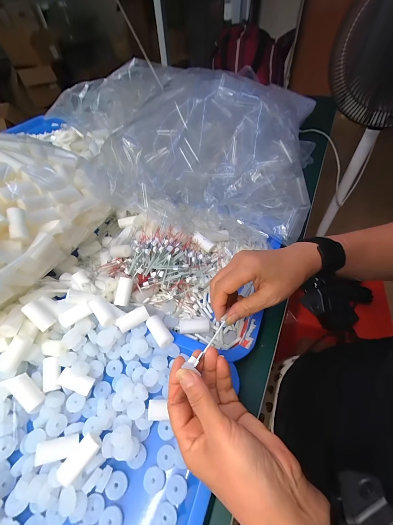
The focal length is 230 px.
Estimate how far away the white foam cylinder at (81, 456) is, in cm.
23.3
